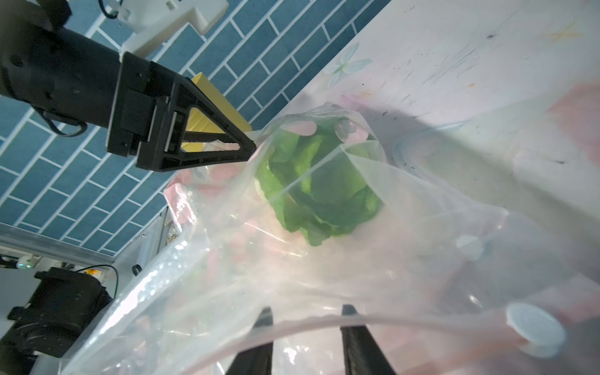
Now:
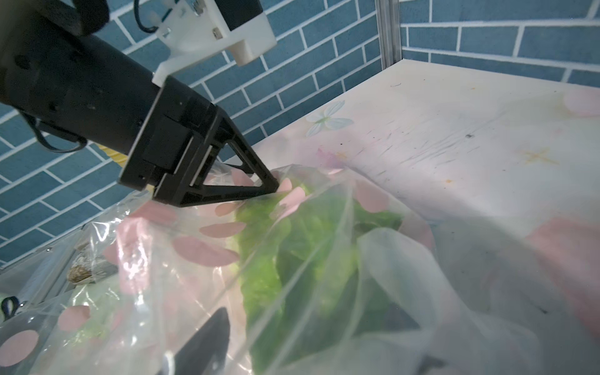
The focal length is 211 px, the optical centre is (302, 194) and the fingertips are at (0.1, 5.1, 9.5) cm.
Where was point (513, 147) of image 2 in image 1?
[536, 33]
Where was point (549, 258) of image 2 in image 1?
[569, 121]
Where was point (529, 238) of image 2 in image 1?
[550, 110]
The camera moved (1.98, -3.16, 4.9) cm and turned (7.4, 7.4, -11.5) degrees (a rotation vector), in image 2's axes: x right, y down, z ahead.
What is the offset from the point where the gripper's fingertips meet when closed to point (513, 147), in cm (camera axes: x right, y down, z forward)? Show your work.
Same point in image 1: (536, 33)
Lens distortion: small
Without the rotation = (536, 33) rotated by (-7.4, -7.4, 11.5) degrees = (489, 125)
Disparity in x = 489 − 513 = -24 px
Pixels from centre = 489 − 302 = 187 px
Depth = (focal length × move right − pixels from centre × move ahead) ÷ disparity = (211 × 1.98 − 187 × 4.9) ÷ (-24) = (417.78 − 916.3) ÷ (-24) = -498.52 ÷ (-24) = 20.8 cm
Right of the camera ≈ 20.8 cm
Down from the camera ≈ -4.4 cm
Offset = (right, down, depth) − fingertips = (20.8, -4.4, 20.8) − (0.1, 5.1, 9.5) = (20.7, -9.5, 11.3) cm
Would closing now pinch that exact spot? no
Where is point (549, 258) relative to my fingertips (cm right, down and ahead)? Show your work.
Same point in image 1: (569, 121)
Lens distortion: small, but non-square pixels can throw off triangulation
Estimated depth ≈ 14.4 cm
Right of the camera ≈ 16.9 cm
Down from the camera ≈ 4.1 cm
Offset = (right, down, depth) − fingertips = (16.9, 4.1, 14.4) − (0.1, 5.1, 9.5) = (16.8, -1.0, 4.9) cm
Would closing now pinch that exact spot? no
